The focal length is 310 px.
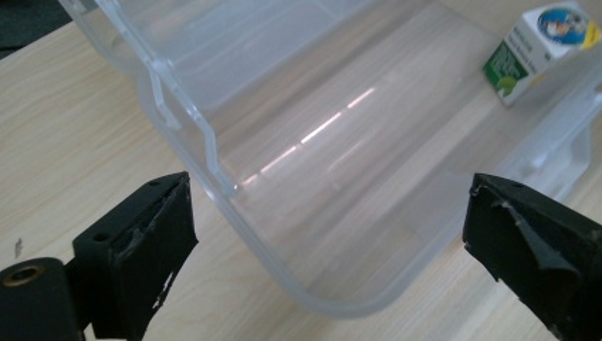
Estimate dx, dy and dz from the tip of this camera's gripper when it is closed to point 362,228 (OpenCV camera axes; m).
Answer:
(0.038, 0.037, 0.127)

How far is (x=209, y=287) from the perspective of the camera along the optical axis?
22.8 cm

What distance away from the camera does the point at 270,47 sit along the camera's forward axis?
32.3 centimetres

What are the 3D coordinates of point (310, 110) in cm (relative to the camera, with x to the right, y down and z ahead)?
(0.8, -5.7, 28.8)

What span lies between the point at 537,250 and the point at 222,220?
21.6 cm

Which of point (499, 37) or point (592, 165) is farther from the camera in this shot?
point (499, 37)

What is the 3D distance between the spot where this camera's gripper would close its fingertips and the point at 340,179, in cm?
14.6

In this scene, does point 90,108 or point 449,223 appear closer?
point 449,223

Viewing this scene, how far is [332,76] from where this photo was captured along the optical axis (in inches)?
11.93

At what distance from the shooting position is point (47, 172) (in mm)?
274

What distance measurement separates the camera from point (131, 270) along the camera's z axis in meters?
0.065

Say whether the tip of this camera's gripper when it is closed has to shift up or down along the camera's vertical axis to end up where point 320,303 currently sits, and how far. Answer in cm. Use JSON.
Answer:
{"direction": "down", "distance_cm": 8.7}

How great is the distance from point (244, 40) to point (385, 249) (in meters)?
0.252

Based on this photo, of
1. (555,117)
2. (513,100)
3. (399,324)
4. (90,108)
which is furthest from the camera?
(90,108)

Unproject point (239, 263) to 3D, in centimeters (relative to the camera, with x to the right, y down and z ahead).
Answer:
(-4.7, 7.0, 23.4)

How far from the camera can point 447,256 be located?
22.9 cm

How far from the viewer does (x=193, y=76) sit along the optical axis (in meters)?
0.311

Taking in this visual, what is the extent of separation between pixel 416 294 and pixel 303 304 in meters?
0.082

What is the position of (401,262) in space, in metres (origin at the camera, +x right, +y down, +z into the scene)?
(0.074, 0.068, 0.229)

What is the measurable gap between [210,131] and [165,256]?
0.718 ft

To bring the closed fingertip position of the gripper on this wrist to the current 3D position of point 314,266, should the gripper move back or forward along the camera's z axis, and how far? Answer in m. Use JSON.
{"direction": "forward", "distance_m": 0.117}

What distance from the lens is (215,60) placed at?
0.319 meters

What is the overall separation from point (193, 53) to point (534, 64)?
12.21 inches

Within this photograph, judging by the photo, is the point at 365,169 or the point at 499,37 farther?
the point at 499,37

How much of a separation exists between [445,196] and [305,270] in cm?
12.6

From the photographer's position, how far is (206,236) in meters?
0.244

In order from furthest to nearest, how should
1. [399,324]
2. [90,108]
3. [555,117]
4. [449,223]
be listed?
1. [90,108]
2. [449,223]
3. [399,324]
4. [555,117]
